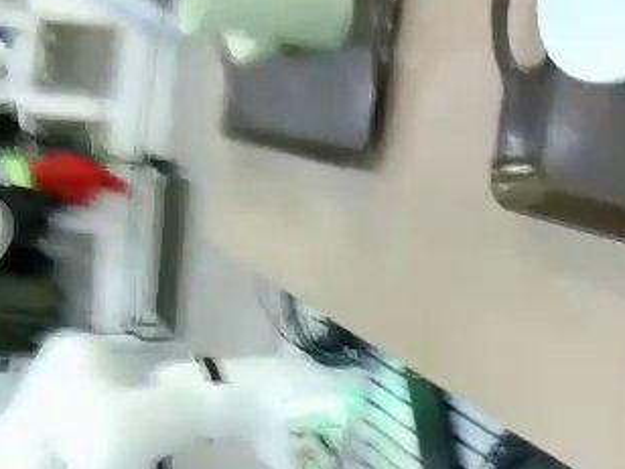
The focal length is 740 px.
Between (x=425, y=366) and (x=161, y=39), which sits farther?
(x=161, y=39)

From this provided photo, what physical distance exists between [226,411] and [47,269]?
358.5cm

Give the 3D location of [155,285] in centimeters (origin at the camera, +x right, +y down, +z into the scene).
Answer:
(-97.2, 29.5, 446.8)

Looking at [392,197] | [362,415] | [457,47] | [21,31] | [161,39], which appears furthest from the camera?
[161,39]

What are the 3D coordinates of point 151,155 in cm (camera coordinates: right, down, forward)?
(-96.6, -48.0, 432.9)

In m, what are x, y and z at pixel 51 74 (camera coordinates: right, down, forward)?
(-1.511, -0.937, 4.021)

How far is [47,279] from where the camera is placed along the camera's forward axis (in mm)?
4147

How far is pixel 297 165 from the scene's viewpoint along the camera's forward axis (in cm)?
82.6

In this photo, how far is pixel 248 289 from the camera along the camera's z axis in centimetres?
314.9

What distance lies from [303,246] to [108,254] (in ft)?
12.57

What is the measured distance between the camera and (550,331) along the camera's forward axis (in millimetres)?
476

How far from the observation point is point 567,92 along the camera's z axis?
46.1 centimetres

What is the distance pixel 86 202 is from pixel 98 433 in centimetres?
341.2

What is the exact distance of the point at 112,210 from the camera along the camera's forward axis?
14.404 feet

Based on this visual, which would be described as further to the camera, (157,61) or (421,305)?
(157,61)

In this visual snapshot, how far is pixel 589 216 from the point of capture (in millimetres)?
426

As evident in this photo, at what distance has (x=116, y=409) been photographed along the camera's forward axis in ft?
2.80

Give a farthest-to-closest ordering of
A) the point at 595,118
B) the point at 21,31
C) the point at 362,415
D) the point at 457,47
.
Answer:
the point at 21,31 > the point at 362,415 > the point at 457,47 > the point at 595,118

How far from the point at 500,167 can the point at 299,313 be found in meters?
0.62

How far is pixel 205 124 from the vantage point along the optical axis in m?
3.79

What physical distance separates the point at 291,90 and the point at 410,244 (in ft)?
0.96

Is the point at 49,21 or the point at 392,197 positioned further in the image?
the point at 49,21

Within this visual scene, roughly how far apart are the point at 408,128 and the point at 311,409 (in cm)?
47.3
